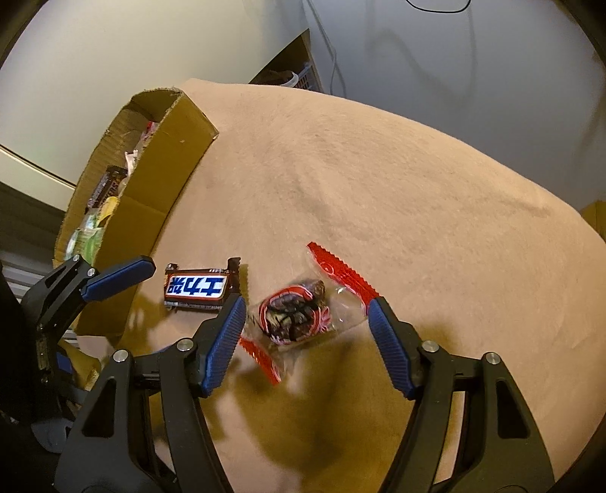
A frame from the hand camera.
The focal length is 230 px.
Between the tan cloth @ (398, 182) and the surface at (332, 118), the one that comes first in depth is the tan cloth @ (398, 182).
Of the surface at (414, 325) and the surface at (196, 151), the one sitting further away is the surface at (196, 151).
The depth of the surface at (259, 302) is 15.3 cm.
